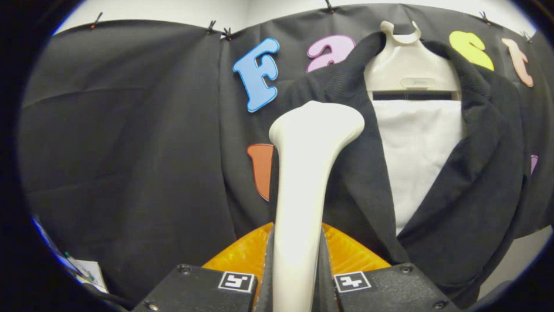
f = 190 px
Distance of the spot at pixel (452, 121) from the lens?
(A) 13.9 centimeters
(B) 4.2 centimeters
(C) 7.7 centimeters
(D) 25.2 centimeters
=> (A) 13.9 centimeters
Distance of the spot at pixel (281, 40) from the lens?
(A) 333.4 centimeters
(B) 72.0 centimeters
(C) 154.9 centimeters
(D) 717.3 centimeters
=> (B) 72.0 centimeters
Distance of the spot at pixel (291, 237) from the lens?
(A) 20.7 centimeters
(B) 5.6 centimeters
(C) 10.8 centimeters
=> (C) 10.8 centimeters
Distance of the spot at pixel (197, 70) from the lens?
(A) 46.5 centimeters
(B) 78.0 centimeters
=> (B) 78.0 centimeters
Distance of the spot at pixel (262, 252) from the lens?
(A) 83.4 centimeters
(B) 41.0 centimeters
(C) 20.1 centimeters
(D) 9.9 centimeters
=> (D) 9.9 centimeters
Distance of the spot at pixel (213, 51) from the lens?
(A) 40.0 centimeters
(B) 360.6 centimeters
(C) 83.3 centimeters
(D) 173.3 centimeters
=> (C) 83.3 centimeters
